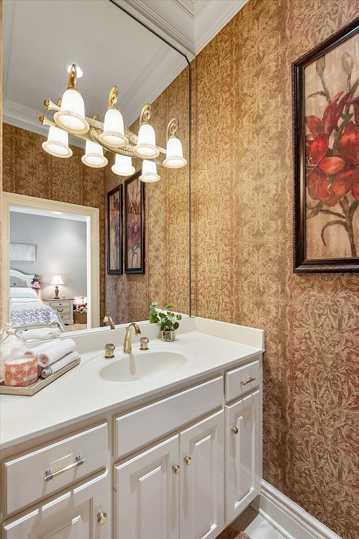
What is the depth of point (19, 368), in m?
0.87
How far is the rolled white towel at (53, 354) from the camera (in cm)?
102.4
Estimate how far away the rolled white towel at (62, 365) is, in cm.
100.9
